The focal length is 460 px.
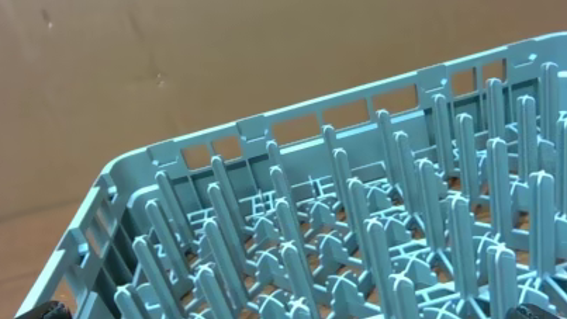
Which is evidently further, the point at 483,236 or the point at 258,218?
the point at 258,218

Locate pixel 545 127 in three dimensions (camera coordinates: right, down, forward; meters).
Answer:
(0.255, -0.032, 0.440)

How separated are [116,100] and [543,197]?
0.505m

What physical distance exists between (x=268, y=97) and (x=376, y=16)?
0.169m

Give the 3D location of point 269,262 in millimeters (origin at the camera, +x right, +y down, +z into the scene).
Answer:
(-11, 82, 365)

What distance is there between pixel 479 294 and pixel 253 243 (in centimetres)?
21.2

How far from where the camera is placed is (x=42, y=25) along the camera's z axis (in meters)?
0.551

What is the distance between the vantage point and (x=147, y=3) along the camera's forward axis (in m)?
0.544

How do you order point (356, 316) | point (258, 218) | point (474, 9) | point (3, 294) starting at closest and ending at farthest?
point (356, 316)
point (258, 218)
point (3, 294)
point (474, 9)

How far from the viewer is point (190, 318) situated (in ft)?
1.177

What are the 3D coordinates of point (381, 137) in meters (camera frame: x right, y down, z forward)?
(0.097, -0.022, 0.448)

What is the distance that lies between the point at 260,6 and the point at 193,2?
0.264 feet

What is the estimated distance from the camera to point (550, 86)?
17.99 inches

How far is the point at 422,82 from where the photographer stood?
0.455 m

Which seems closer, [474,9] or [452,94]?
[452,94]

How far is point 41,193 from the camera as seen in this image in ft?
2.138

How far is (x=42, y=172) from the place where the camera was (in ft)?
2.090

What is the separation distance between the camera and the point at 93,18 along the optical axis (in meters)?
0.549

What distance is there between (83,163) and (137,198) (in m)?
0.216

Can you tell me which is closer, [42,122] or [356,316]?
[356,316]

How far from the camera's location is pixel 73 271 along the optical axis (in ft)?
1.058

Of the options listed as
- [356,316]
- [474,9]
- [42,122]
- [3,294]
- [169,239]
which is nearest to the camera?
[356,316]

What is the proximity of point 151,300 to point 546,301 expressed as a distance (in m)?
0.290
